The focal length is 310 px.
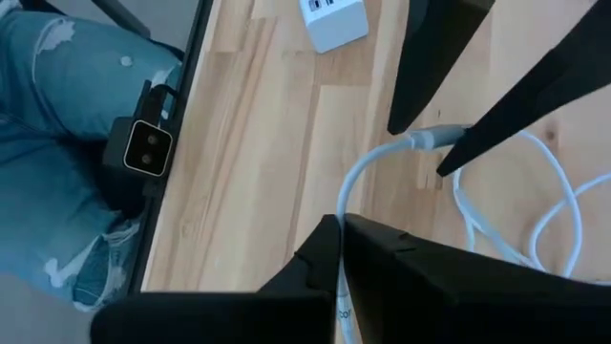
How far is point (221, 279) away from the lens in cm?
25.4

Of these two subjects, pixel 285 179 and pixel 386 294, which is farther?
pixel 285 179

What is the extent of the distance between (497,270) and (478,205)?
184 mm

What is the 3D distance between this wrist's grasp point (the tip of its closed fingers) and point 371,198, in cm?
13.2

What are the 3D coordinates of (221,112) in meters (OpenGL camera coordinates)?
(-0.081, 0.058, -0.294)

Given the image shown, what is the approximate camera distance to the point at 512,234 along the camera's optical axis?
0.20m

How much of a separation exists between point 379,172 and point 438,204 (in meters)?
0.05

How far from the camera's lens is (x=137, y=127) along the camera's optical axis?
26.9cm

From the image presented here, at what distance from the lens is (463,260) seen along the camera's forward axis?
0.06 metres

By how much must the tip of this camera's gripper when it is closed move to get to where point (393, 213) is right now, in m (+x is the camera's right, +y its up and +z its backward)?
(0.054, -0.011, -0.119)

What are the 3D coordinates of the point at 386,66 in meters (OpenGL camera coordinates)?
(0.066, 0.089, -0.256)

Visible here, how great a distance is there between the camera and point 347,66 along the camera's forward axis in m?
0.27

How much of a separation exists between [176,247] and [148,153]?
3.51 inches

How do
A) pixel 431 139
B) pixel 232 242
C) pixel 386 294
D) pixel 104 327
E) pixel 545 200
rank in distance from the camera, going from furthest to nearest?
pixel 232 242, pixel 545 200, pixel 431 139, pixel 386 294, pixel 104 327

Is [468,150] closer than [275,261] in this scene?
Yes

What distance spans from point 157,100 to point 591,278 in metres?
0.36

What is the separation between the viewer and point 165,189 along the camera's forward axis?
0.29 metres

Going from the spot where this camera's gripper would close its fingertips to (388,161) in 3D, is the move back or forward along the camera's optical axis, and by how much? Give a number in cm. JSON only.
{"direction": "forward", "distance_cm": 12.9}

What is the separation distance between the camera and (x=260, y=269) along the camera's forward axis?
0.25 meters

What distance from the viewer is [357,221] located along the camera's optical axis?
9.7 centimetres

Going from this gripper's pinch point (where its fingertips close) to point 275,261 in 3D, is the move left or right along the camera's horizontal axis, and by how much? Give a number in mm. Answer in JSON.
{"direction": "left", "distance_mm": 35}

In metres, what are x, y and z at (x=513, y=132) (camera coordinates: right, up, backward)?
(0.063, 0.013, -0.093)

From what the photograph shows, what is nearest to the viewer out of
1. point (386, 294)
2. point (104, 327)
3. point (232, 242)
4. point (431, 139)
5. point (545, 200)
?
point (104, 327)

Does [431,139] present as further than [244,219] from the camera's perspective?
No

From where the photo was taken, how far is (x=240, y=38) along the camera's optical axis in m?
0.31

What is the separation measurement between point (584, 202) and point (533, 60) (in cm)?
10.5

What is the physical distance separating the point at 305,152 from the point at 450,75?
128 millimetres
